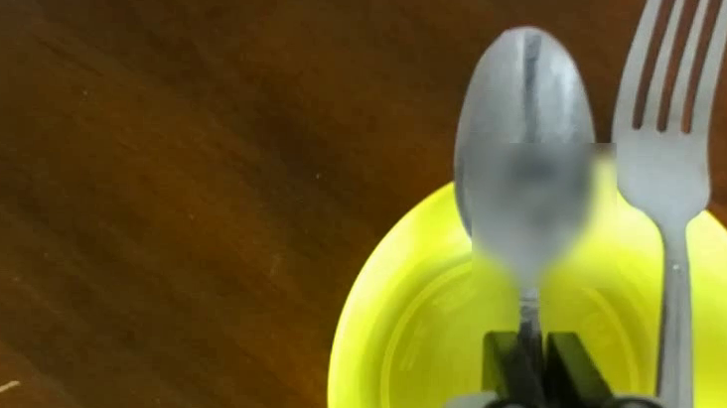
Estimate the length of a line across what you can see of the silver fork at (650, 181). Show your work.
Actual size ≈ 2.5 cm
Opposite edges: (617, 178), (709, 188)
Size in the image = √((709 − 617)² + (188 − 178)²) = 93 px
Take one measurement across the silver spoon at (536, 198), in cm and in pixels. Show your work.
Actual size ≈ 3.0 cm
Opposite edges: (455, 193), (589, 202)
Size in the image = √((589 − 455)² + (202 − 193)²) = 134 px
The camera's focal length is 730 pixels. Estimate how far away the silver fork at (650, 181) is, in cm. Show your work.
Distance from the camera = focal length × actual size / size in the image = 730 × 2.5 / 93 = 19.6 cm
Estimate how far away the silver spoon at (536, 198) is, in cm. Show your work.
Distance from the camera = focal length × actual size / size in the image = 730 × 3.0 / 134 = 16.3 cm
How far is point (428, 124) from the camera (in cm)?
22.7
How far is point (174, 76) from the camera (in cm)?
21.5
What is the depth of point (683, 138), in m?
0.190
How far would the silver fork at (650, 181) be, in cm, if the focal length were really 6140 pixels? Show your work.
Distance from the camera = focal length × actual size / size in the image = 6140 × 2.5 / 93 = 165.1 cm
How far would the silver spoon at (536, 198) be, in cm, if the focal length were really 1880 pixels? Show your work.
Distance from the camera = focal length × actual size / size in the image = 1880 × 3.0 / 134 = 42.1 cm
